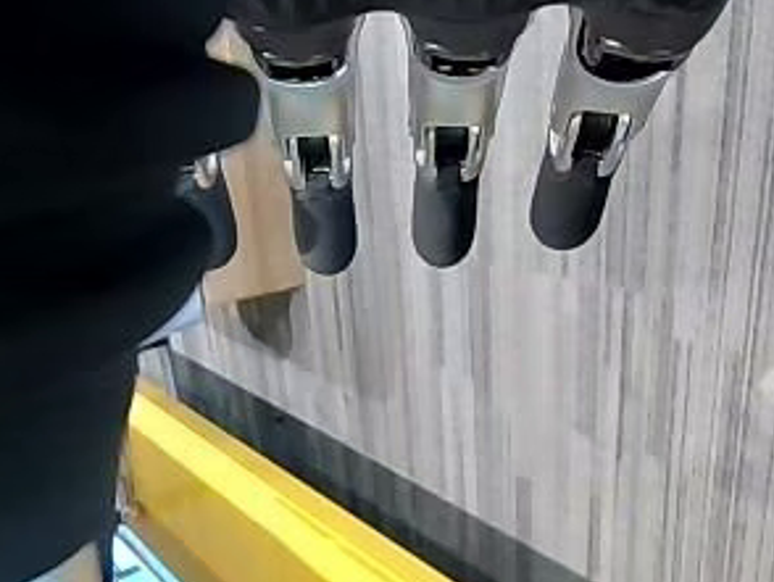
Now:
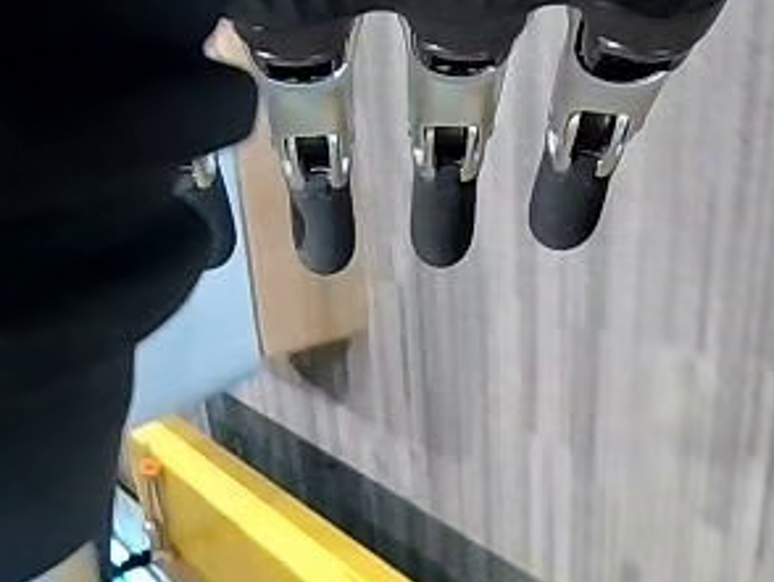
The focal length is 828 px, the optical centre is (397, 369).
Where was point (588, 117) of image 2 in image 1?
on the gripper
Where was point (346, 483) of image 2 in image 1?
[294, 434]
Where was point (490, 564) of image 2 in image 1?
[414, 495]
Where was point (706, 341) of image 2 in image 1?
[569, 266]
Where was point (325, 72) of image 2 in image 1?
on the gripper
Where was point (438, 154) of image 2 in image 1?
on the gripper
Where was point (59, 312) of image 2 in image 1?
on the gripper
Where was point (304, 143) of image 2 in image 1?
on the gripper
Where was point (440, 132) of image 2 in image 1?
on the gripper
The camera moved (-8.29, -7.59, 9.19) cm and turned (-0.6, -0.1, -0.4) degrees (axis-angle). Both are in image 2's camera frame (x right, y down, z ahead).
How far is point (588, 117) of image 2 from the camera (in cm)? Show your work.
Match in image 1: it moves with the camera, so can't triangulate
Depth ≈ 14.2 cm
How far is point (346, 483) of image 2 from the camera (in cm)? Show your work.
Match in image 1: (294, 434)
Lens distortion: small
Corrected for the turn = (294, 434) rotated by (0.6, 0.1, 0.4) degrees = (295, 425)
Parallax in y = 425 - 483 = -58 px
Pixels from centre = 425 - 369 = 56 px
Depth = (focal length · move down - pixels from centre · move ahead) / parallax = (828 · (-7.59) - 56 · 9.19) / (-58) = (-6284.52 - 514.64) / (-58) = -6799.16 / (-58) = 117.2 cm
